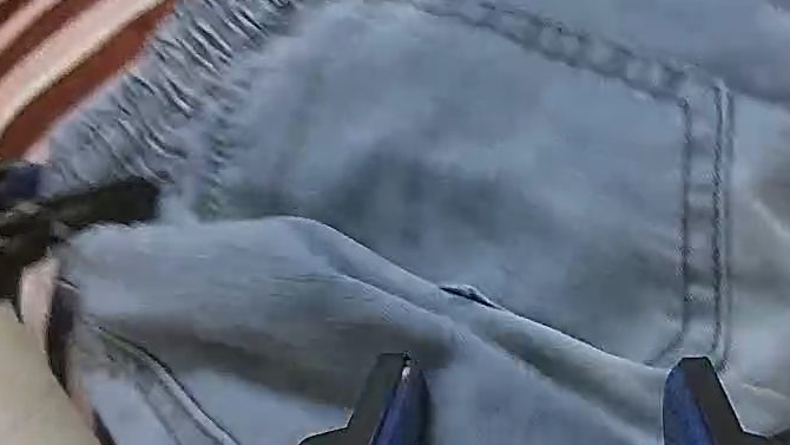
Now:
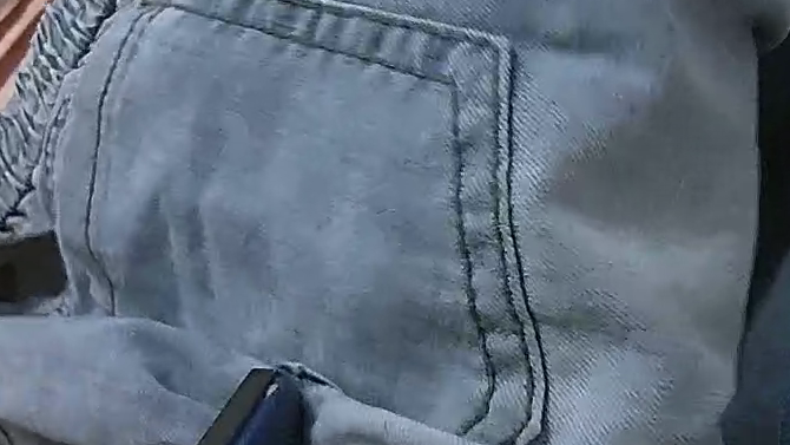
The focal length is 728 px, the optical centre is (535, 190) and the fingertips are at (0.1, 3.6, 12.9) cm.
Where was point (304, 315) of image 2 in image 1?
[526, 260]
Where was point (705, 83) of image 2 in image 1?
out of view
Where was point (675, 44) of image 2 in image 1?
out of view
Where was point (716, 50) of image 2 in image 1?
out of view
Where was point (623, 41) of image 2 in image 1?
out of view
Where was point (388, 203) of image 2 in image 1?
[624, 181]
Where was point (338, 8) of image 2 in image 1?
[582, 34]
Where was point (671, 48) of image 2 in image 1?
out of view
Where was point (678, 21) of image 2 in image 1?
out of view
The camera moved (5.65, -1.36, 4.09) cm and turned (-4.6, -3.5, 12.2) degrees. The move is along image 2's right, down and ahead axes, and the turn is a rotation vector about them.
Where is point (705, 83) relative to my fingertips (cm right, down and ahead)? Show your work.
Match in image 1: out of view, so can't triangulate
Depth by eye ~ 11.5 cm
Right of the camera = (x - centre x) * depth / focal length = (705 - 535) * 11.5 / 728 = 2.7 cm
Down from the camera = (y - centre y) * depth / focal length = (83 - 190) * 11.5 / 728 = -1.7 cm
From the fingertips = (right, down, depth) - fingertips = (2.7, -1.7, 11.5) - (0.1, 3.6, 12.9) = (2.6, -5.3, -1.4) cm
Is that point where the fingertips would close? no
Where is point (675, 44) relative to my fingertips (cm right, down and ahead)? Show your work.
Match in image 1: out of view, so can't triangulate
Depth by eye ~ 11.1 cm
Right of the camera = (x - centre x) * depth / focal length = (675 - 535) * 11.1 / 728 = 2.1 cm
Down from the camera = (y - centre y) * depth / focal length = (44 - 190) * 11.1 / 728 = -2.2 cm
From the fingertips = (right, down, depth) - fingertips = (2.1, -2.2, 11.1) - (0.1, 3.6, 12.9) = (2.0, -5.8, -1.8) cm
Is that point where the fingertips would close? no
